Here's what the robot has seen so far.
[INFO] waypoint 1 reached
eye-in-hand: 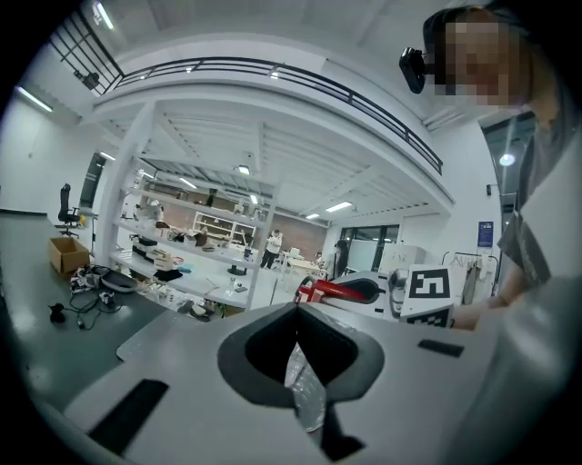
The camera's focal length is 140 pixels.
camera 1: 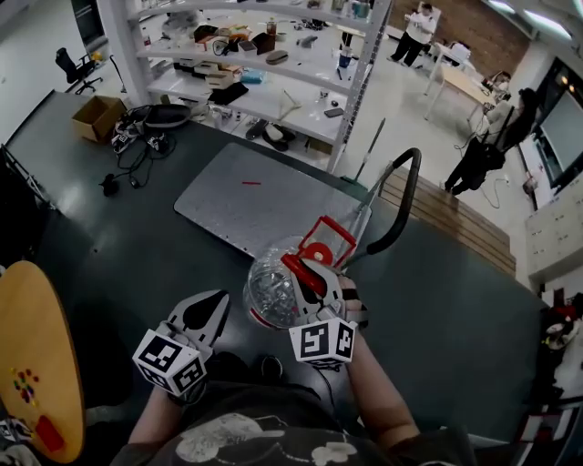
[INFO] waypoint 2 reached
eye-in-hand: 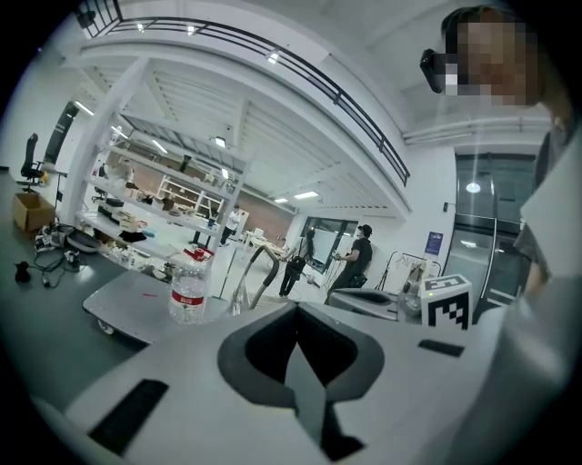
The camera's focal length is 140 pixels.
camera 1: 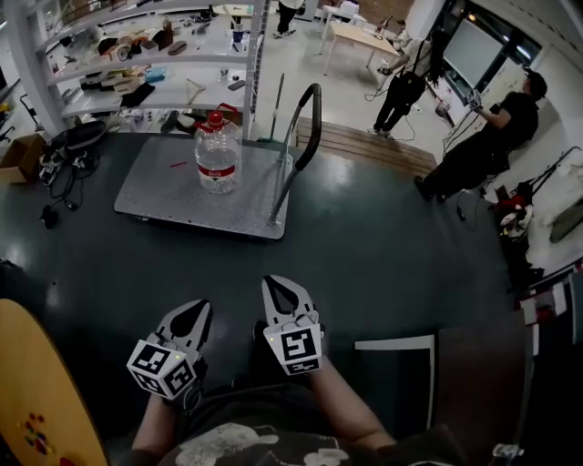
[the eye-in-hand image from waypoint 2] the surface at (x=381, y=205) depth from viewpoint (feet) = 10.8
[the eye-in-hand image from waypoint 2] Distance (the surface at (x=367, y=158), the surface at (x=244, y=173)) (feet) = 6.2
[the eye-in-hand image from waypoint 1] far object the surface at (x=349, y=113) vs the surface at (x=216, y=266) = surface at (x=216, y=266)
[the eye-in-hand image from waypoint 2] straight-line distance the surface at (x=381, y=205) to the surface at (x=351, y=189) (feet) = 3.2
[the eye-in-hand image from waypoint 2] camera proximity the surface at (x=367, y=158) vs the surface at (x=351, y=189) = surface at (x=367, y=158)
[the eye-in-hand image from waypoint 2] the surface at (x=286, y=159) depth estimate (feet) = 9.7
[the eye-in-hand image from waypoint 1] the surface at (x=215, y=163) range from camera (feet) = 10.8
